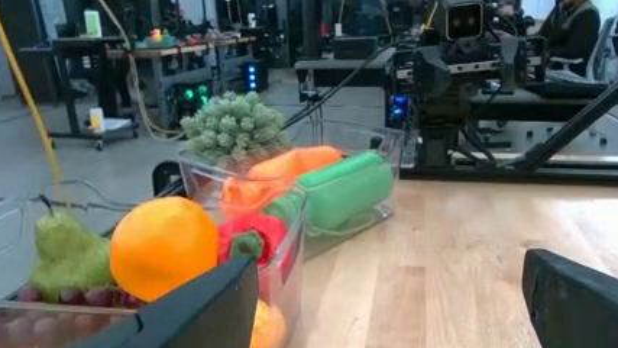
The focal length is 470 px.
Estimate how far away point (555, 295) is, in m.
0.092
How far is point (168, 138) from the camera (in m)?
4.480
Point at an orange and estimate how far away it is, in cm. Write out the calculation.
Position in the image: (162, 242)
Endpoints: (111, 271), (212, 217)
Size in the image = sqrt((212 - 111)**2 + (271 - 217)**2) = 115 px
Real size ~ 7.7 cm
Depth = focal length * real size / size in the image = 470 * 7.7 / 115 = 31.5 cm
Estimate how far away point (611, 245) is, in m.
0.521
